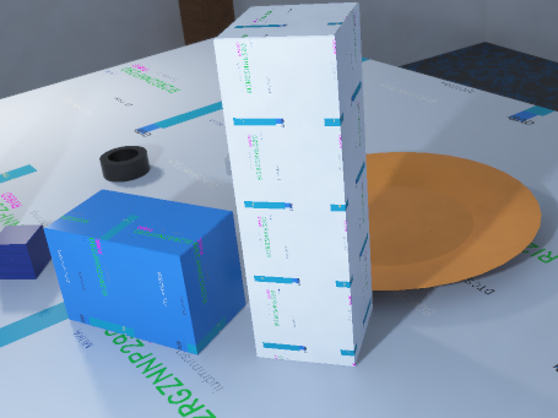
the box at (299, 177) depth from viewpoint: 47 cm
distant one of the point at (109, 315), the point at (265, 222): The point at (109, 315)
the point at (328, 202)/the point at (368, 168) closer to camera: The point at (328, 202)
